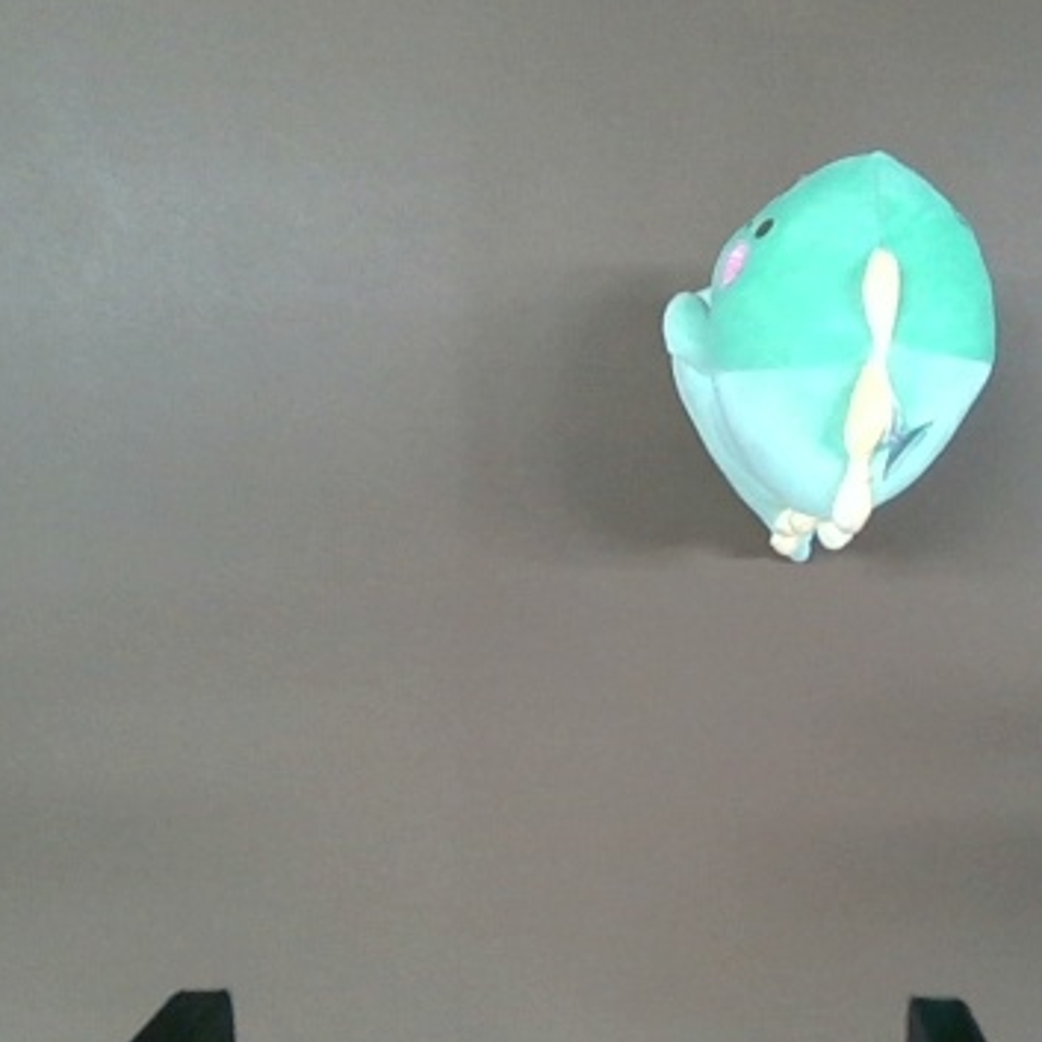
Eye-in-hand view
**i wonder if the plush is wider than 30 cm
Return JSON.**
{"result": false}

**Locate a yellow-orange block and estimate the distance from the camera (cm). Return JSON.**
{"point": null, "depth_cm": null}

